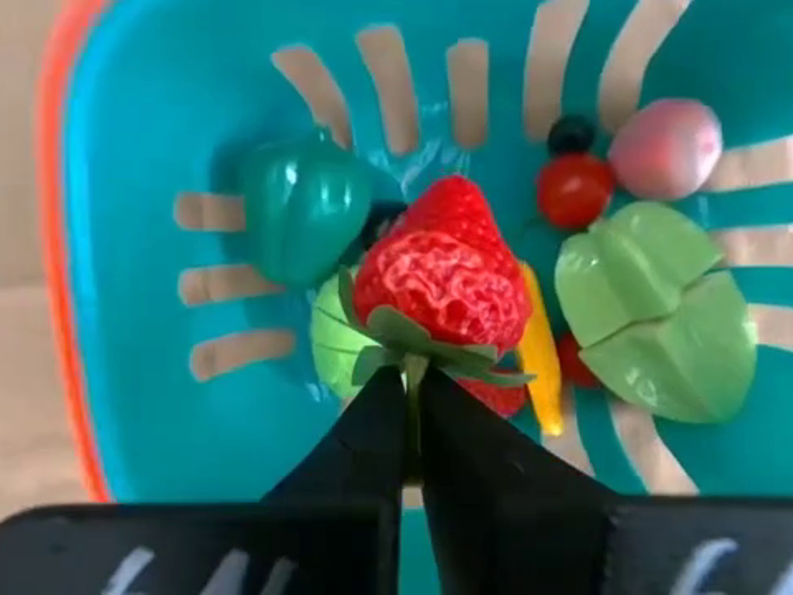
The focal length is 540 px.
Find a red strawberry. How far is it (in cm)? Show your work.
Pixel: (438, 271)
Edges: (380, 239), (520, 277)
Apparent size = √((520 − 380)² + (277 − 239)²) = 145 px
Physical size ≈ 3.0 cm
Distance from the camera = focal length × physical size / apparent size = 540 × 3.0 / 145 = 11.2 cm
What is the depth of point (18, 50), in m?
0.25
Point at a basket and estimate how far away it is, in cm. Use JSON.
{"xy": [438, 81], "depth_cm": 18.9}
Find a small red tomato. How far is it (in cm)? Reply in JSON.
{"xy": [577, 180], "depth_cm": 18.5}
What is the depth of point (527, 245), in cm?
20.4
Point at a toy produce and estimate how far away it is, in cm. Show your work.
Pixel: (306, 179)
Edges: (300, 139), (319, 280)
Apparent size = √((319 − 300)² + (280 − 139)²) = 142 px
Physical size ≈ 5.0 cm
Distance from the camera = focal length × physical size / apparent size = 540 × 5.0 / 142 = 19.0 cm
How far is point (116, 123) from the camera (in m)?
0.15
